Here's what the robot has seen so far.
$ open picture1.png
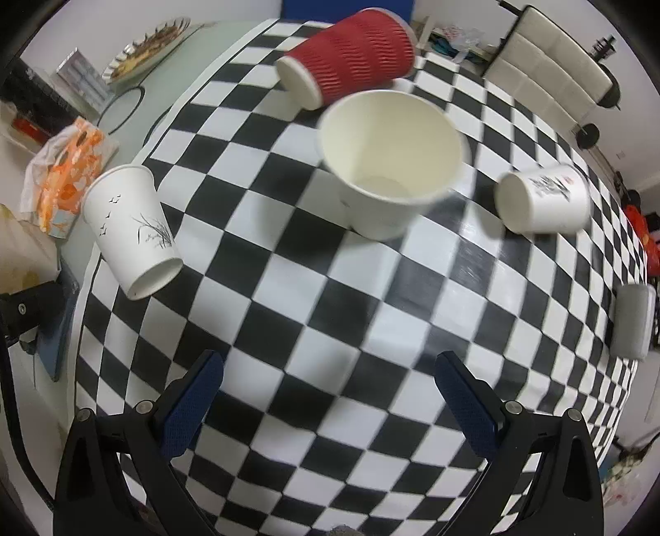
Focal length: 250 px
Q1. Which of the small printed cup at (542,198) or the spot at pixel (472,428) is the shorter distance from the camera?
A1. The spot at pixel (472,428).

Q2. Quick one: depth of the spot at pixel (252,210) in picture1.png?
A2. Approx. 7.6 inches.

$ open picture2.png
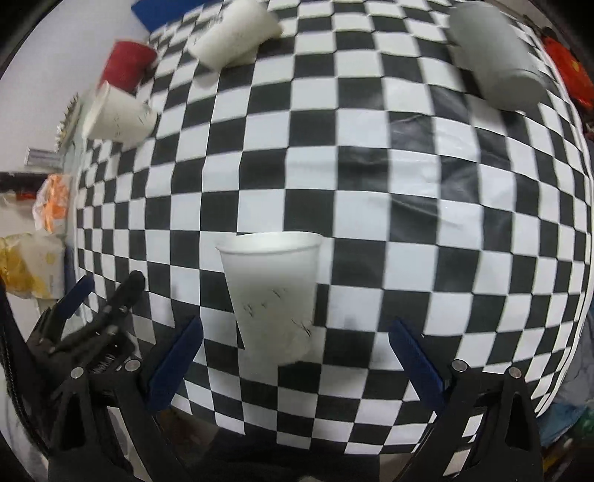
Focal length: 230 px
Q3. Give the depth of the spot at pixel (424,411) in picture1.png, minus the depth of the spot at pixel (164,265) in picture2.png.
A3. -2.8 inches.

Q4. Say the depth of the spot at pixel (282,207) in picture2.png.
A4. Approx. 8.1 inches.

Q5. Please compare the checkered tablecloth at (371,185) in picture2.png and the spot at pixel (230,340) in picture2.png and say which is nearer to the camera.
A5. The checkered tablecloth at (371,185) in picture2.png.

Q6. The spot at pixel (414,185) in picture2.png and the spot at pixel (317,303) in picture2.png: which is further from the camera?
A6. The spot at pixel (317,303) in picture2.png.

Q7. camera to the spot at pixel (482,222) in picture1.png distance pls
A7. Approx. 7.8 inches.

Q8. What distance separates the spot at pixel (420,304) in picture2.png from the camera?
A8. Approx. 7.2 inches.

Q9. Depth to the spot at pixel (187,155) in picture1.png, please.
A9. Approx. 7.8 inches.

